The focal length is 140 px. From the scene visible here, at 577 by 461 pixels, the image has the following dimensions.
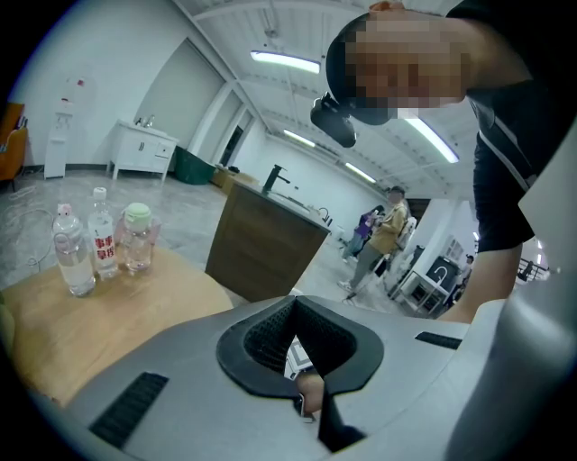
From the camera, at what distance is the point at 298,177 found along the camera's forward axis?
16.101 ft

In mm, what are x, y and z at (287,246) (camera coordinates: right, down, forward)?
(-21, 72, 593)

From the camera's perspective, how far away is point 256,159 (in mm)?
5014

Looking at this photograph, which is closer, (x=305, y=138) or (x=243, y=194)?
(x=243, y=194)

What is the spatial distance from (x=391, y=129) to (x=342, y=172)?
2.677 metres

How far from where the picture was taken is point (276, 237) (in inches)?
23.12

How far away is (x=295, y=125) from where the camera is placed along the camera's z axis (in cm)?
372.1

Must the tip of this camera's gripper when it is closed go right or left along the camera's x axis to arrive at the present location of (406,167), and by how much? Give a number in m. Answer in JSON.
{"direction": "right", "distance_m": 3.023}

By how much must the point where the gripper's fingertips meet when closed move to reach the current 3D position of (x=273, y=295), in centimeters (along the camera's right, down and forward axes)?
(-10.4, 29.3, 55.9)

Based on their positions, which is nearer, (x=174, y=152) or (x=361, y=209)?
(x=174, y=152)

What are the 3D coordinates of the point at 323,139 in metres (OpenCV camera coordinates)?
(0.984, -2.865, 3.764)

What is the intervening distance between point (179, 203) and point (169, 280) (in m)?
1.881

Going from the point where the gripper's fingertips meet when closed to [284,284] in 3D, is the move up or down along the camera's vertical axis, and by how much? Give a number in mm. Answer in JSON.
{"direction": "down", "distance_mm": 215}

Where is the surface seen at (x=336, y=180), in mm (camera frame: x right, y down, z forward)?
(1651, -1825, 4721)

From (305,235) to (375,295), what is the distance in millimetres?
2520

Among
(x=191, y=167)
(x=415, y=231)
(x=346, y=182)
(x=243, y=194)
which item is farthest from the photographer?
(x=346, y=182)

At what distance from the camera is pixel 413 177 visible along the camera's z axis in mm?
2919

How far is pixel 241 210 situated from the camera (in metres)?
0.573

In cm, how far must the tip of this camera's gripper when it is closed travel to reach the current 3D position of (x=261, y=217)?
49.5

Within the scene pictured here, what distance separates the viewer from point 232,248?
623 mm

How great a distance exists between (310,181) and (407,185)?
3355 mm

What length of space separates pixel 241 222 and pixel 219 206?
6.792 ft

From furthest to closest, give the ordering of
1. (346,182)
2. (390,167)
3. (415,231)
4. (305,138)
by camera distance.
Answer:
1. (346,182)
2. (305,138)
3. (390,167)
4. (415,231)

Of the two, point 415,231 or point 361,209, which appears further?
point 361,209

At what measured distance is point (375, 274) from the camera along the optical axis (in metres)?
2.868

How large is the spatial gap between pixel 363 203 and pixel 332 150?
222.9 cm

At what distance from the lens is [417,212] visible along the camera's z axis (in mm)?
3590
